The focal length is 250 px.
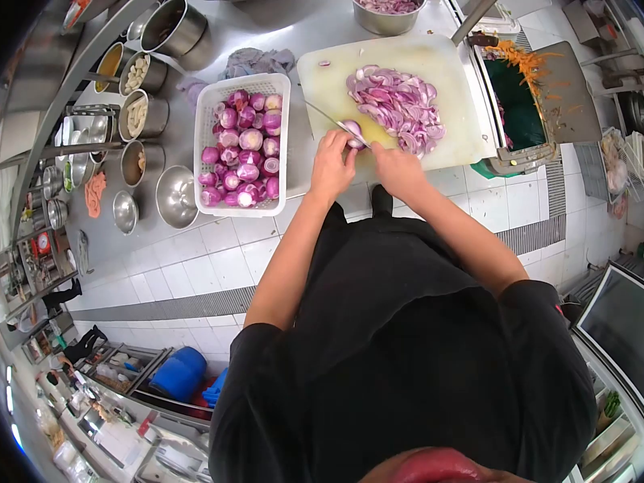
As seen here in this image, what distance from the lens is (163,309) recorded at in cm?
207.2

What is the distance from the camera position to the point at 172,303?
201.7 cm

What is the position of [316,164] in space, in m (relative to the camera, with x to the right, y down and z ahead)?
(-0.012, -0.150, 0.465)

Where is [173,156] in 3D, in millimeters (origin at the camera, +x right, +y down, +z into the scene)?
(-467, -263, 636)

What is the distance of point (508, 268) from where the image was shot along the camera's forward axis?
291 millimetres

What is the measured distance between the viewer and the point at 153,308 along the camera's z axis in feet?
6.834

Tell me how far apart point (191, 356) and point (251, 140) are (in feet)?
7.437

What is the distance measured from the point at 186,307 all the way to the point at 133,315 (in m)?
1.214

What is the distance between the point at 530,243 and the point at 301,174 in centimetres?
180.9

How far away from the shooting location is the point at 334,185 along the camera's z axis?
45.7cm

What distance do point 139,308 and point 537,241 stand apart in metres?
3.916

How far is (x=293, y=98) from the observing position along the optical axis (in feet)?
1.807

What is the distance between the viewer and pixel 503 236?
1.388 m

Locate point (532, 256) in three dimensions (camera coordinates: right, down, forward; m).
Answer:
(1.572, 0.113, 1.349)

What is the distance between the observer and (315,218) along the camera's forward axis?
0.452 meters

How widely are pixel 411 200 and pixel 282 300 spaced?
27.6 centimetres

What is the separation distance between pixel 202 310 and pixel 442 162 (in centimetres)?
210.6

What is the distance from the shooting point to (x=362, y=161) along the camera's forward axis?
0.529m
